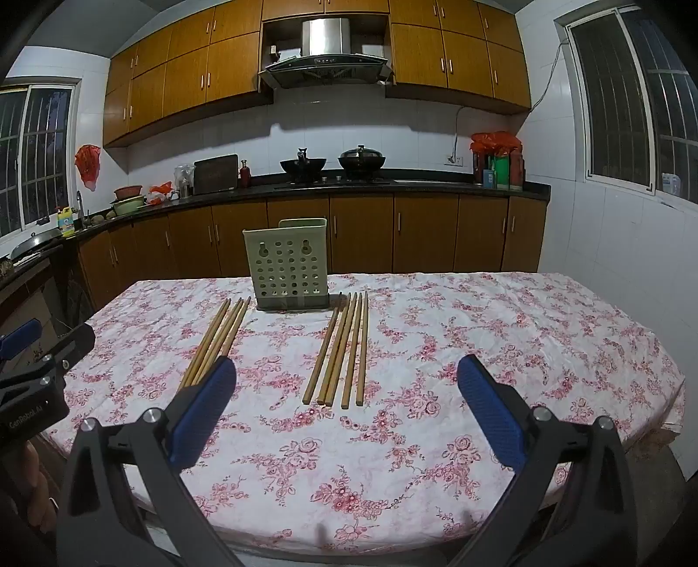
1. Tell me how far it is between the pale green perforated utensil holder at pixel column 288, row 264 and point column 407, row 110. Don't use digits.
One hundred ninety-nine centimetres.
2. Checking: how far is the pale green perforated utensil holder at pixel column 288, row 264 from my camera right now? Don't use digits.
Forty-three centimetres.
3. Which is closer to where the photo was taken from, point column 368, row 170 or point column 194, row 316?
Point column 194, row 316.
